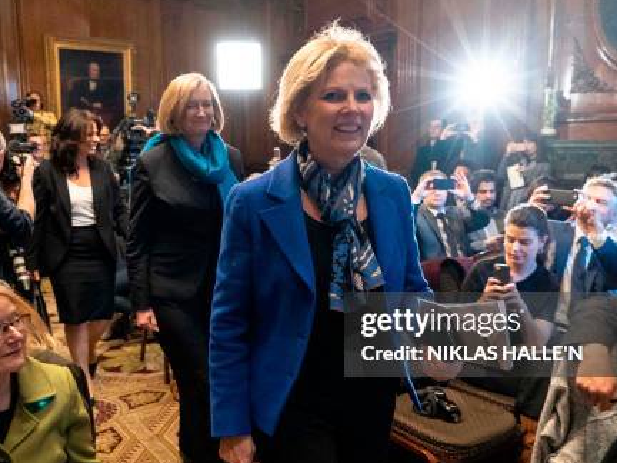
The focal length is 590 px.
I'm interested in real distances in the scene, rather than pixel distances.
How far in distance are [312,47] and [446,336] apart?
795 mm

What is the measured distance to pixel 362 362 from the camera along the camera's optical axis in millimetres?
1291

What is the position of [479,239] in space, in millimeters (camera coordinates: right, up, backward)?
(1155, -54, -4096)

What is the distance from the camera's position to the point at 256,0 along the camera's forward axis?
1002 centimetres

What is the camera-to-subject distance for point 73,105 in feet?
28.1

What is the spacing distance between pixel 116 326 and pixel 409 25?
5.20 m

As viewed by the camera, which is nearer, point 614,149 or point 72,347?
point 72,347

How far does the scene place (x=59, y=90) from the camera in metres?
8.44

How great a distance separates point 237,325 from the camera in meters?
1.27

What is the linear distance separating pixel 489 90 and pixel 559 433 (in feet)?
17.7

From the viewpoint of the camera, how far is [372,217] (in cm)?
135

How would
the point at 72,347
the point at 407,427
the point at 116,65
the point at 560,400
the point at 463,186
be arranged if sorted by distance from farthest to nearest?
the point at 116,65
the point at 463,186
the point at 72,347
the point at 407,427
the point at 560,400

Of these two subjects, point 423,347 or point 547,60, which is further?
point 547,60

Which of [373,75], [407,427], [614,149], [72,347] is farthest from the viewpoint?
[614,149]

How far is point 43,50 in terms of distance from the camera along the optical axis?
8.38 meters

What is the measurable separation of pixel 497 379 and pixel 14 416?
1828 millimetres

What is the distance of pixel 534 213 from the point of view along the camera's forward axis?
247 centimetres

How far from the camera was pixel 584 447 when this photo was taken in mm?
1740

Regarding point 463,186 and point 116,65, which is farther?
point 116,65

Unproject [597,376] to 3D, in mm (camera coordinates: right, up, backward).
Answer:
(816, -411, -1726)

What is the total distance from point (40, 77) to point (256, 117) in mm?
3593

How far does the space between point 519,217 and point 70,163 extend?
2.05 m

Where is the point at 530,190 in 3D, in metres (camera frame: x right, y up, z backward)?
(1.63, 0.30, -4.48)
